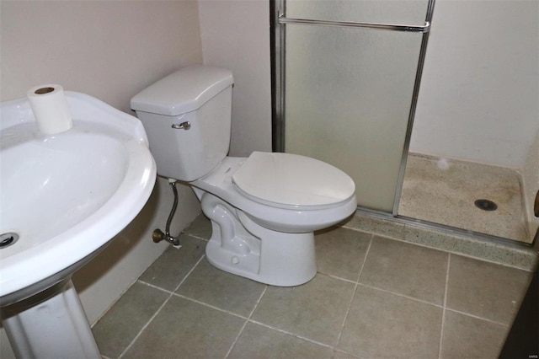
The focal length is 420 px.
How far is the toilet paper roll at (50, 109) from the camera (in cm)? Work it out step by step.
Opposite edges: (43, 85), (56, 134)
Actual size: about 12.1 cm
Apparent size = sqrt((56 - 43)^2 + (134 - 85)^2) = 51 px
Depth = focal length * actual size / apparent size = 420 * 12.1 / 51 = 99.6 cm
